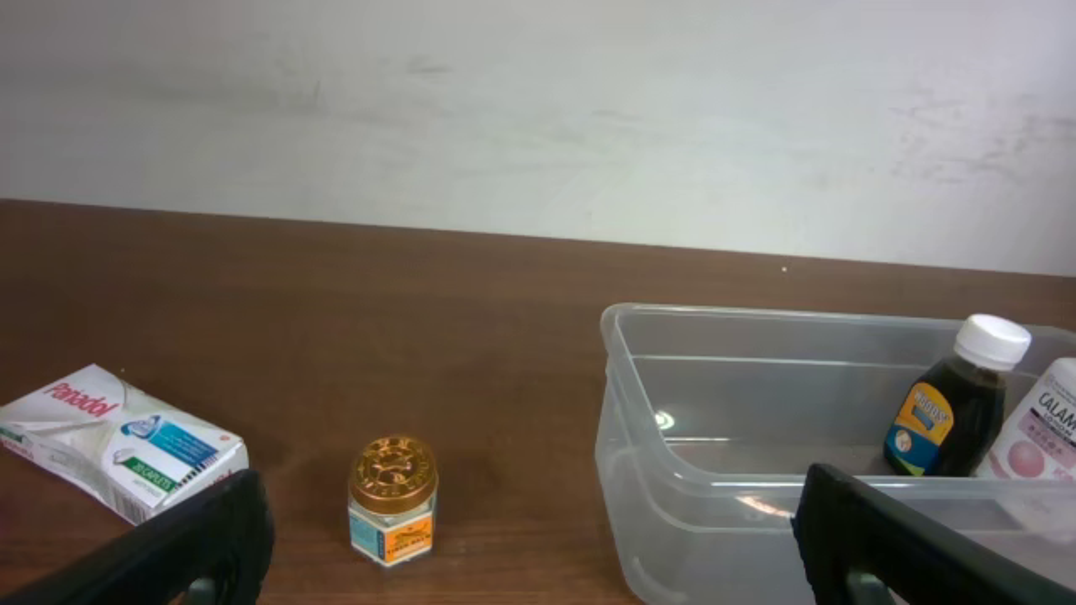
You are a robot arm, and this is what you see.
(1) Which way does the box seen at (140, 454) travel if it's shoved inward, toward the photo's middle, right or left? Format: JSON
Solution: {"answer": "right"}
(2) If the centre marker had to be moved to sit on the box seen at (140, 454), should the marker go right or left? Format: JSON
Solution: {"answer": "left"}
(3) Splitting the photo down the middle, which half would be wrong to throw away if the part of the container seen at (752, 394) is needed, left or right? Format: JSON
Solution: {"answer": "right"}
